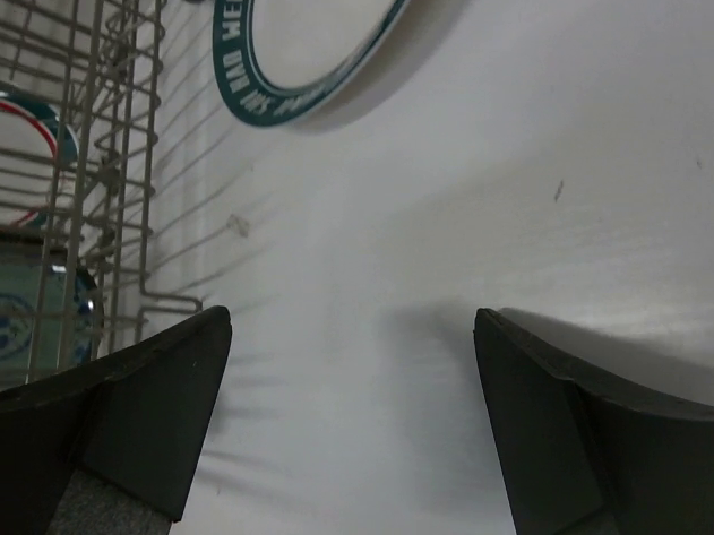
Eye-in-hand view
**Question:** How far is the green-rimmed plate at (311, 51) from where the picture was taken? I need it in m. Leave out the unit.
**Answer:** 0.232

**Question:** The spot at (627, 510) — depth? I need it in m. Leave out the unit.
**Answer:** 0.064

**Question:** From the camera, how far is the spot at (423, 404)? I need it in m. Leave out the unit.
**Answer:** 0.158

**Question:** What's the distance from my viewpoint to the spot at (524, 266)? I need it in m. Leave out the unit.
**Answer:** 0.138

**Question:** camera to the spot at (315, 58) distance pls
I need it in m. Leave out the unit.
**Answer:** 0.229

